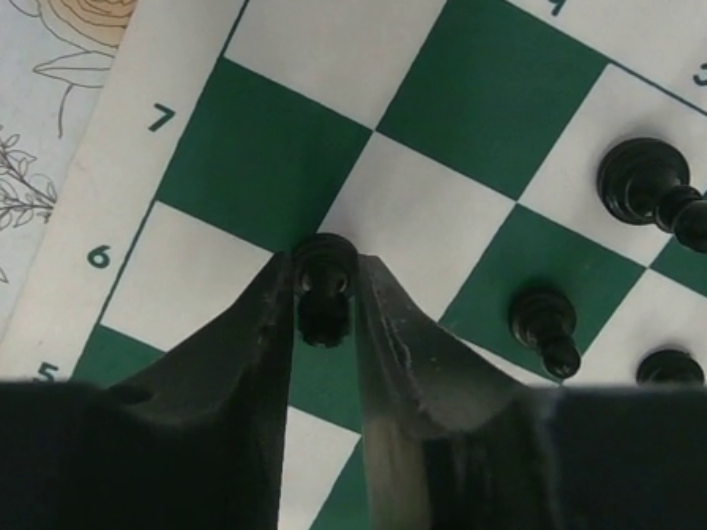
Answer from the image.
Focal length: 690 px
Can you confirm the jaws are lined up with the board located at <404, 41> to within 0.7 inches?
No
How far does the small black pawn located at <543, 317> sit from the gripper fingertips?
2.1 inches
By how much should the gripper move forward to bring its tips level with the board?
1.3 inches
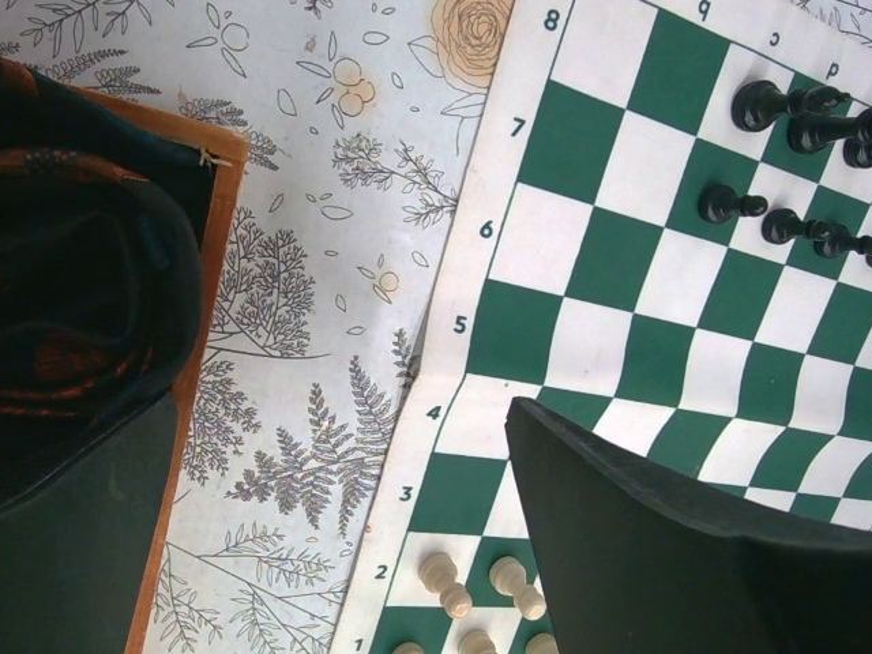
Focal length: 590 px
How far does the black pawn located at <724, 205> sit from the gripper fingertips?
7.5 inches
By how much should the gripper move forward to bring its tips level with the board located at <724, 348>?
3.4 inches
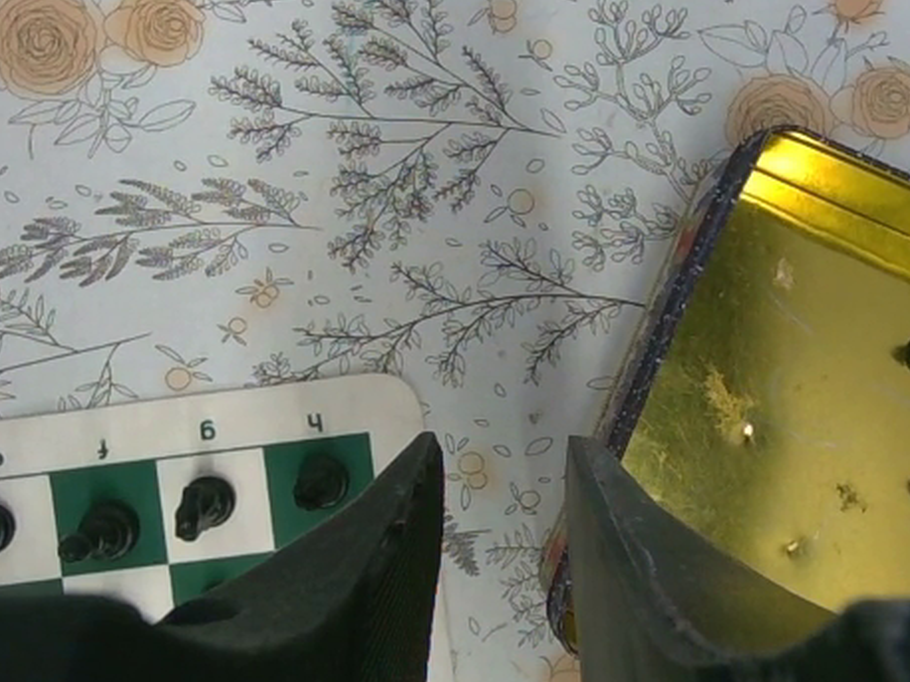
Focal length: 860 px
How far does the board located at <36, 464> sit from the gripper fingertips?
8.7 inches
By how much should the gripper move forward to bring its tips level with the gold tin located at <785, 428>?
3.6 inches
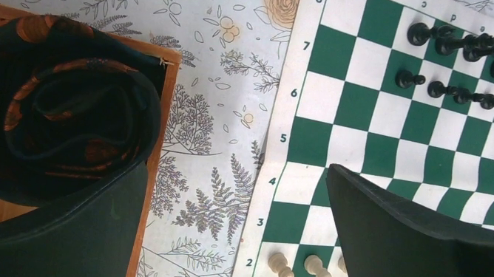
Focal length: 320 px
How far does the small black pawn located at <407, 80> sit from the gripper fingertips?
7.9 inches
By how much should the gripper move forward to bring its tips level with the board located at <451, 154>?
4.0 inches
